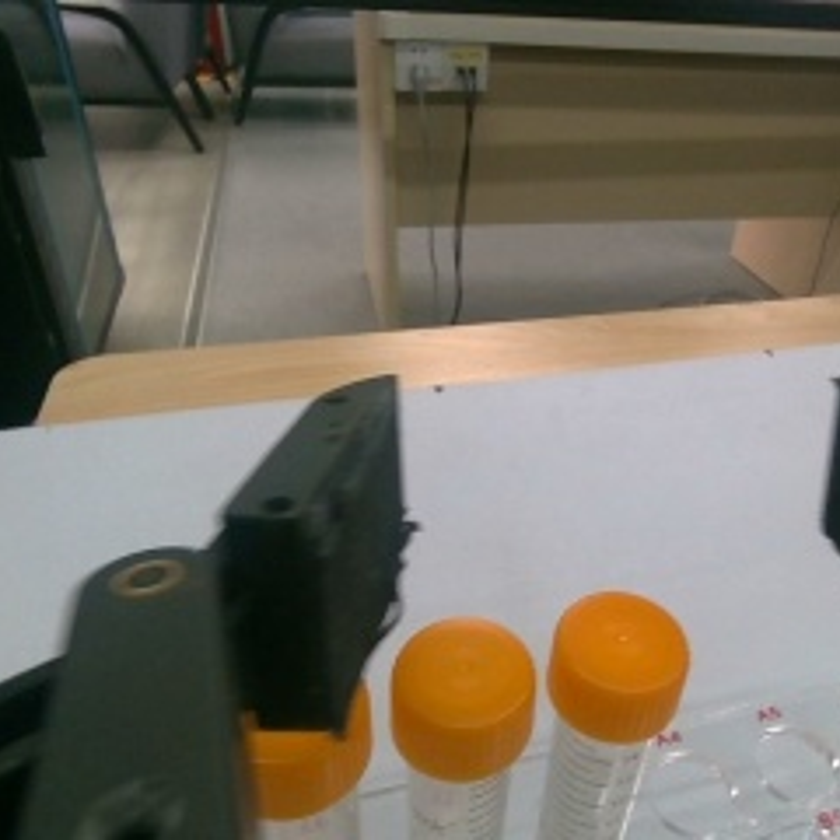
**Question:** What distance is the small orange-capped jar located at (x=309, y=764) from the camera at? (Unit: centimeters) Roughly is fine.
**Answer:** Depth: 8 centimeters.

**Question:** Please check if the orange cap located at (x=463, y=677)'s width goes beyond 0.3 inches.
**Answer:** Yep.

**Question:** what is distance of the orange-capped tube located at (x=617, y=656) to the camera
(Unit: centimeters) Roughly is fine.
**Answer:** 11 centimeters or so.

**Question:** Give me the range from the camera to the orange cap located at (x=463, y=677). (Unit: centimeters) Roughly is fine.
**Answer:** I'd estimate 11 centimeters.

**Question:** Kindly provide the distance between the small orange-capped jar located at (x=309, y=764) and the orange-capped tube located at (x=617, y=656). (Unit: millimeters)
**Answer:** Just about 48 millimeters.

